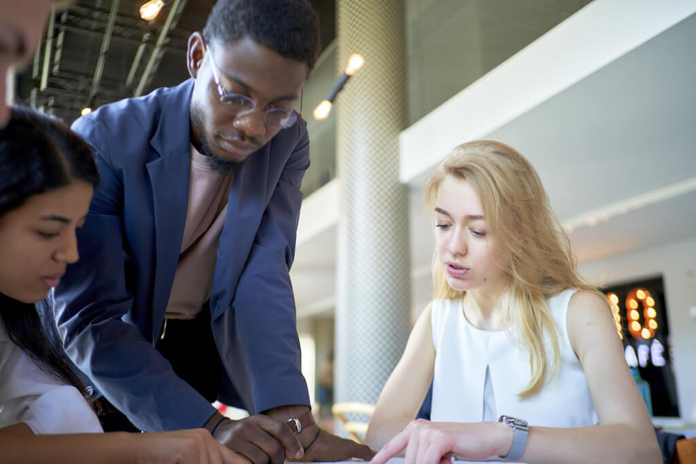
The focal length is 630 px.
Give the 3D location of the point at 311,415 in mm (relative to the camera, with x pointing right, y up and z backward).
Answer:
(-64, -324, -1107)

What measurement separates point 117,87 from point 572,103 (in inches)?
224

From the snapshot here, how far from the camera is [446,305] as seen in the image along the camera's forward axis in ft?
5.38

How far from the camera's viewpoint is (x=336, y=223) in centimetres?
698

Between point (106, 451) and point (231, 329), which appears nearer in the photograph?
point (106, 451)

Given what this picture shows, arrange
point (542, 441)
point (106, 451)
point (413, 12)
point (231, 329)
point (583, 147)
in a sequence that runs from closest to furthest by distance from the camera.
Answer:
point (106, 451)
point (542, 441)
point (231, 329)
point (583, 147)
point (413, 12)

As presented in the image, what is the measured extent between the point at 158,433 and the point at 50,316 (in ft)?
1.32

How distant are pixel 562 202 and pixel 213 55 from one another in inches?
217

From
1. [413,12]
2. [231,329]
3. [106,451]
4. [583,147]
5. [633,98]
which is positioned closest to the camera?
[106,451]

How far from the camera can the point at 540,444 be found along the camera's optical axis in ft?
3.41

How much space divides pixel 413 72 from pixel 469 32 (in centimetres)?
86

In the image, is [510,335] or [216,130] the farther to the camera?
[510,335]

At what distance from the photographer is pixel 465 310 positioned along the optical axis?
161cm

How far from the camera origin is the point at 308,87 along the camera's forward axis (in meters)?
8.41

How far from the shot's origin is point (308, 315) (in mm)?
15680

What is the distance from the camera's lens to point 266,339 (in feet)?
3.86

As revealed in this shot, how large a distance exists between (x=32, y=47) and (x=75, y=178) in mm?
485

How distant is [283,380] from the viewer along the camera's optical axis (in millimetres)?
1116

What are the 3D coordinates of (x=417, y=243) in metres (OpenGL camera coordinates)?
(0.86, -0.14, -7.77)

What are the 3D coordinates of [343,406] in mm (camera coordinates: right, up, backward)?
(-19, -743, -2672)

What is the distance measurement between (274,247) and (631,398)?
0.74 m

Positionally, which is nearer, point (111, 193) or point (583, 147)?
point (111, 193)

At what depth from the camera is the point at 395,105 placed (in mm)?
5293
